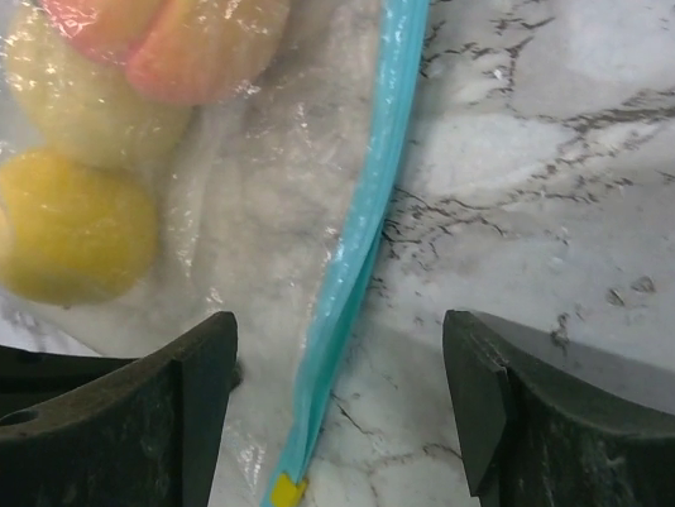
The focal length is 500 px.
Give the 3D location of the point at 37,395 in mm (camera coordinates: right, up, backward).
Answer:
(-111, -52, -187)

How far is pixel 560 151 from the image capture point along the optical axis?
0.420 ft

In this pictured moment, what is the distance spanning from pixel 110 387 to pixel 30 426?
0.87 inches

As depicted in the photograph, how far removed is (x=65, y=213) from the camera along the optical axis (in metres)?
0.22

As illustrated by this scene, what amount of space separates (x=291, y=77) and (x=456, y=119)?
80 mm

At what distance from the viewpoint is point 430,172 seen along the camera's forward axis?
156 mm

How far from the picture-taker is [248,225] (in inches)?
8.77

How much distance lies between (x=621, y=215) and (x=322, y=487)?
150mm

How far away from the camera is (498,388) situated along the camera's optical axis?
90 millimetres

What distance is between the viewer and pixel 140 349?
0.30 meters

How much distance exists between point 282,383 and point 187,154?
0.12 m

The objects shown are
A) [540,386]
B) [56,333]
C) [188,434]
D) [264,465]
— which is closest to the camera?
[540,386]

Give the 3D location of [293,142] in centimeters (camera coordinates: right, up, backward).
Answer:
(-1.7, 4.4, -20.0)

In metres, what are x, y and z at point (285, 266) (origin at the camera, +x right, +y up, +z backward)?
(-0.021, -0.005, -0.207)

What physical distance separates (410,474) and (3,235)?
0.19m

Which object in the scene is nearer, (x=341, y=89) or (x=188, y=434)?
(x=188, y=434)

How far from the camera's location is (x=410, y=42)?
0.15 meters

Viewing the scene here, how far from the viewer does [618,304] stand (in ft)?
0.39

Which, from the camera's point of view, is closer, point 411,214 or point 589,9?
point 589,9

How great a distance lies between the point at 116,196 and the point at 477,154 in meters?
0.17

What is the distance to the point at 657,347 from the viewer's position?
0.374ft

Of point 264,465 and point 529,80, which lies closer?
point 529,80

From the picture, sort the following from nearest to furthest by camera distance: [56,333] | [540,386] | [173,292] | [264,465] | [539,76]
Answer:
1. [540,386]
2. [539,76]
3. [264,465]
4. [173,292]
5. [56,333]
